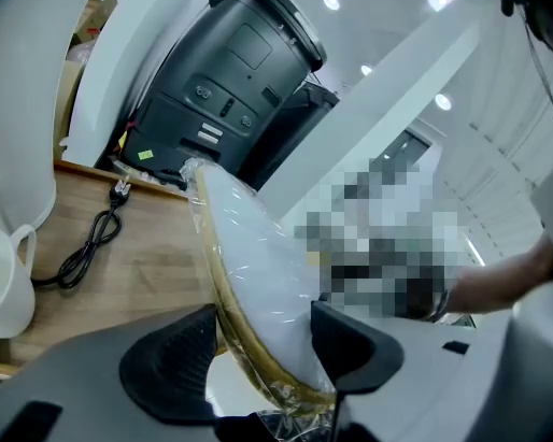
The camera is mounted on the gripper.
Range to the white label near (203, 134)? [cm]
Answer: 60.7 cm.
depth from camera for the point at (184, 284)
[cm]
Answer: 20.3 cm.
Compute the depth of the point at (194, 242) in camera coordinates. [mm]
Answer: 262 mm.
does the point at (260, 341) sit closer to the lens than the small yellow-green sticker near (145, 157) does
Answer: Yes.
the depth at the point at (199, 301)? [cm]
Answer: 20.2 cm.
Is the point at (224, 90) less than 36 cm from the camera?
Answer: No.
